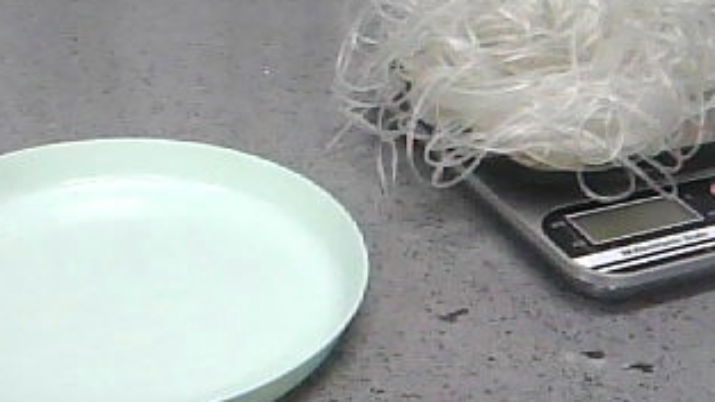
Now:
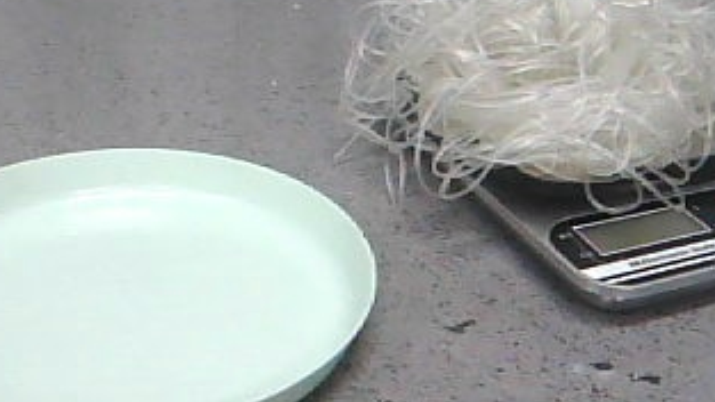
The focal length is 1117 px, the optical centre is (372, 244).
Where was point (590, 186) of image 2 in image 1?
[582, 174]
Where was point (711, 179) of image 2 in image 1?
[703, 167]
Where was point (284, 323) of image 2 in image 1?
[276, 312]
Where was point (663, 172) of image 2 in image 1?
[655, 160]
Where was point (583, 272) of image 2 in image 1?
[575, 261]
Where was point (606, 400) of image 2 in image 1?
[598, 388]
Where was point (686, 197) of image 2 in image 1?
[678, 186]
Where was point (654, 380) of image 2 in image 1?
[646, 368]
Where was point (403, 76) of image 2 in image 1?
[395, 65]
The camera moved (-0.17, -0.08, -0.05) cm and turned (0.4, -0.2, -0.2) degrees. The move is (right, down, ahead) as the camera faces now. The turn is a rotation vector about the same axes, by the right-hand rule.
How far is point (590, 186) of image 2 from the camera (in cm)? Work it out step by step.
In image 1: (582, 174)
Lens distortion: small
Corrected for the turn = (582, 174) rotated by (-0.4, 0.2, 0.2) degrees = (586, 183)
Disparity in x = 586 - 590 = -4 px, too small to triangulate
Depth: about 46.0 cm
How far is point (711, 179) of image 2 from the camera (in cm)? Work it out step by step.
In image 1: (703, 167)
Lens distortion: small
Corrected for the turn = (703, 167) rotated by (-0.4, 0.2, 0.2) degrees = (707, 176)
Disparity in x = 707 - 711 = -4 px, too small to triangulate
Depth: about 48.7 cm
